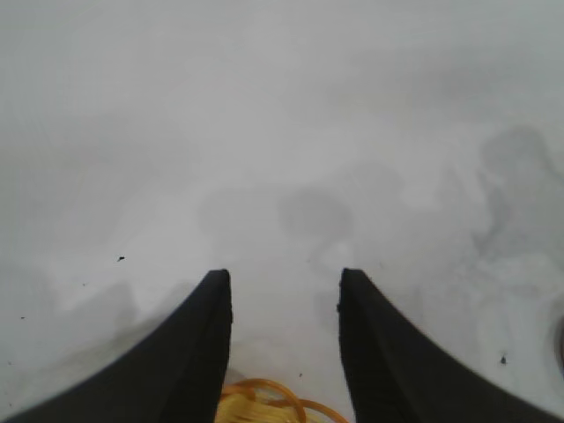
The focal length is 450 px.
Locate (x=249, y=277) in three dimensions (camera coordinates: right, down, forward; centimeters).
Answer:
(-2.2, 4.6, 26.9)

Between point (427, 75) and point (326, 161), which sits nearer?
point (326, 161)

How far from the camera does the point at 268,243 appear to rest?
0.28 metres

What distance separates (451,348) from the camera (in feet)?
1.05

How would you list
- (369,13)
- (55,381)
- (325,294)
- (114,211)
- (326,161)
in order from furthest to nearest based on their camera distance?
(369,13)
(326,161)
(325,294)
(114,211)
(55,381)

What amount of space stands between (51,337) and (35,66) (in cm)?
14.4

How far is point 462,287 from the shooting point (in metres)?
0.34

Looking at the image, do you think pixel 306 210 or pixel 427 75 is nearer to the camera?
pixel 306 210

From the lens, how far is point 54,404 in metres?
0.06

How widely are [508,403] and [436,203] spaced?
305 millimetres

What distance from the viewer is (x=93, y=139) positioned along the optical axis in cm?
25.2

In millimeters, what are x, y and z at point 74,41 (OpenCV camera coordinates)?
(-122, -91, 263)

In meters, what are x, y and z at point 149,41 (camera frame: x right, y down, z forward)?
(-0.086, -0.099, 0.286)

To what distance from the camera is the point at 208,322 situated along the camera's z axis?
0.09 meters

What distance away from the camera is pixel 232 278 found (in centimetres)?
26.4

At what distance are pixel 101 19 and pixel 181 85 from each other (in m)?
0.06

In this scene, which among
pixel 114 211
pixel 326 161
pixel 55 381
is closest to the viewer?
pixel 55 381

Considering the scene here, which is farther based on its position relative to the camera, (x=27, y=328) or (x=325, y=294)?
(x=325, y=294)

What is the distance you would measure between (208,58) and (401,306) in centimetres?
21.1

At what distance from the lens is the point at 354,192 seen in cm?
32.5

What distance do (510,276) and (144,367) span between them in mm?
359

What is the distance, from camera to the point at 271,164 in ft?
0.99

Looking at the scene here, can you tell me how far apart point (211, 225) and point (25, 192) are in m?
0.10
